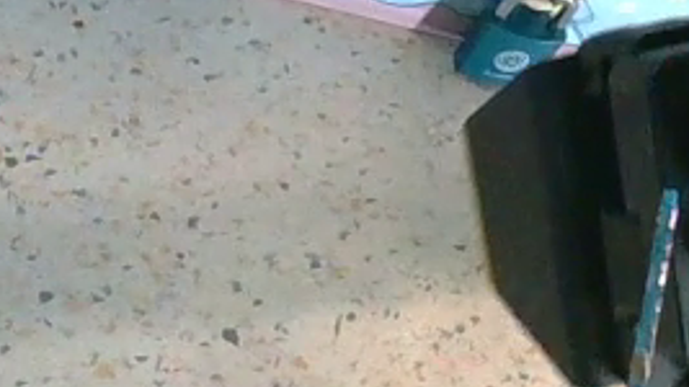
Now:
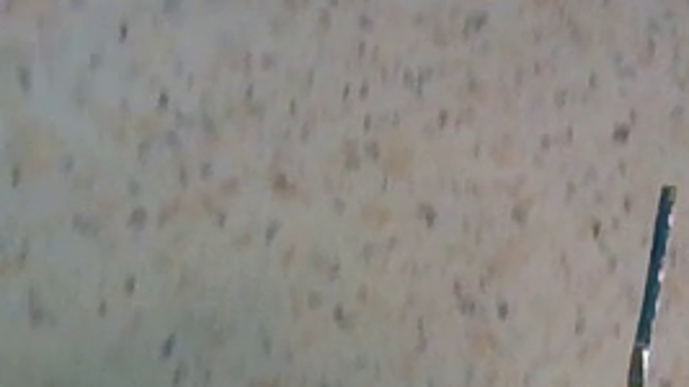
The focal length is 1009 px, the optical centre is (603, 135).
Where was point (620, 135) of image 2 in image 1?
out of view
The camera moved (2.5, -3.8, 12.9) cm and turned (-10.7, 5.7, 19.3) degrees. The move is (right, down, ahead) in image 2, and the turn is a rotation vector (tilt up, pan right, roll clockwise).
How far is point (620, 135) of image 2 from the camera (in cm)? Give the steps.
Same point in image 1: out of view, so can't triangulate
Depth ≈ 20.4 cm
